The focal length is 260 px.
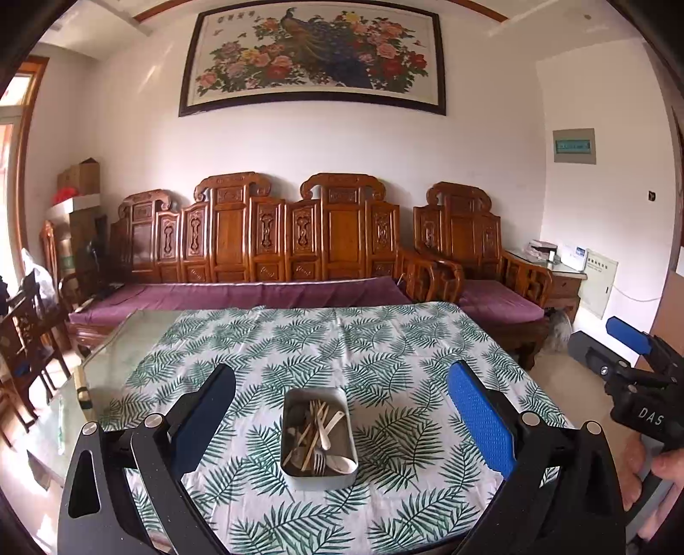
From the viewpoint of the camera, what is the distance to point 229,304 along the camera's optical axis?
4.063ft

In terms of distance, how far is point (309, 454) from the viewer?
1.243ft

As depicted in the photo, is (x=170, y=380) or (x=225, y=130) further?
(x=225, y=130)

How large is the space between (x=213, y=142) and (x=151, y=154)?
51.9 cm

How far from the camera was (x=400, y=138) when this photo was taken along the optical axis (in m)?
1.479

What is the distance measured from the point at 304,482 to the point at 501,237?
205.7cm

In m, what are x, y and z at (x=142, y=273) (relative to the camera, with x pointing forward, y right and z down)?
(1.470, -1.414, -0.122)

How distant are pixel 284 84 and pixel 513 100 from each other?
178.4 cm

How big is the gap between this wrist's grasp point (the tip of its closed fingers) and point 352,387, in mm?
500

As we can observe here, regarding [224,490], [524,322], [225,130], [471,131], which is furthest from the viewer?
[471,131]

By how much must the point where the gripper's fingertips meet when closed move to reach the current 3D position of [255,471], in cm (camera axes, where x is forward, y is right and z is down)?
(23.4, -15.0, 28.2)

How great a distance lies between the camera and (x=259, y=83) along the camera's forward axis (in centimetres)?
124.3

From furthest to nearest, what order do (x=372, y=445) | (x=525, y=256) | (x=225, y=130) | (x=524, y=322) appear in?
(x=525, y=256), (x=225, y=130), (x=524, y=322), (x=372, y=445)

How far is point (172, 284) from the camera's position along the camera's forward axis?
145.5 centimetres

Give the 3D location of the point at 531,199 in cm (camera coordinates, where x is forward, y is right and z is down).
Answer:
(166.9, 156.9, -75.5)

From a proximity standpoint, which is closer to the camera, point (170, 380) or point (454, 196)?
point (170, 380)

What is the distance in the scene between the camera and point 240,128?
1.365 metres

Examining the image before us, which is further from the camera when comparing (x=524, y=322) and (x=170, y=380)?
(x=524, y=322)

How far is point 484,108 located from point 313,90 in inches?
49.62

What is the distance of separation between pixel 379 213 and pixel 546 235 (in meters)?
1.521

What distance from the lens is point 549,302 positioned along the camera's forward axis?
1331mm

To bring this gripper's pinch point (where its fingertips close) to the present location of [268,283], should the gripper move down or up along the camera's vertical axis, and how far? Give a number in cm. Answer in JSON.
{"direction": "up", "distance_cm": 7.8}

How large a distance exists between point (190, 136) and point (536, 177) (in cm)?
266.8

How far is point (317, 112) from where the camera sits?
138.2 cm

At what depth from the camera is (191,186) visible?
1.453m

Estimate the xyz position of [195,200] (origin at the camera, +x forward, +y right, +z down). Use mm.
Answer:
(1451, -955, -591)

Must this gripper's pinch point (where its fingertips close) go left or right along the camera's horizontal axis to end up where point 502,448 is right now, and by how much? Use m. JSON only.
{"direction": "right", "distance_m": 0.054}
